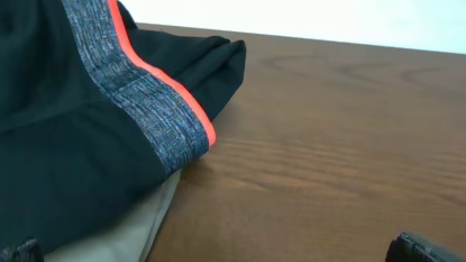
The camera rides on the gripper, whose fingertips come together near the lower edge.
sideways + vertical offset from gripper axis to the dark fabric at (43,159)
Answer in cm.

left 9.1 centimetres, then down 2.9 centimetres

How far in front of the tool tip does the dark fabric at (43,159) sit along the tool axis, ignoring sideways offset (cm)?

about 9.3 centimetres

